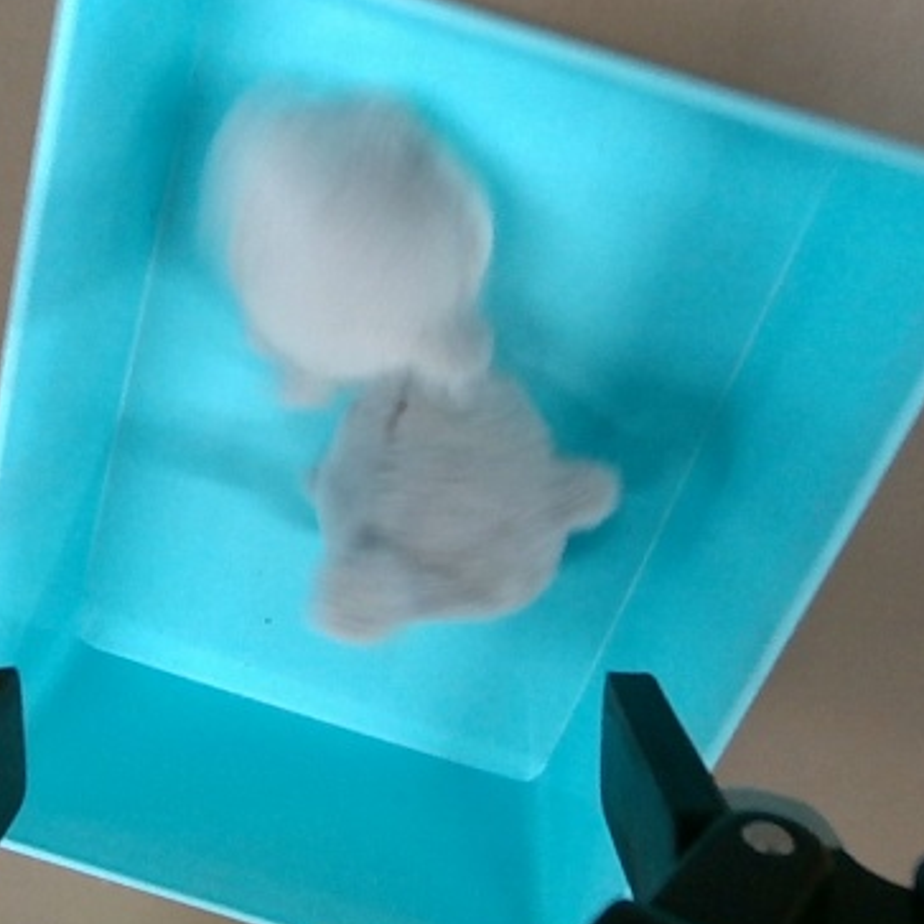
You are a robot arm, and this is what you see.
The blue container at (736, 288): still ahead of the fingertips after they advance 10 cm in the direction they face?
Options: Yes | No

Yes

How far laterally do the gripper fingers have to travel to be aligned with the blue container?
Options: 13.8 cm right | 13.8 cm left

13.8 cm right

What is the up/down distance the TCP must travel in the tool frame to align with the blue container?
Options: 7.0 cm down | 7.0 cm up

7.0 cm up

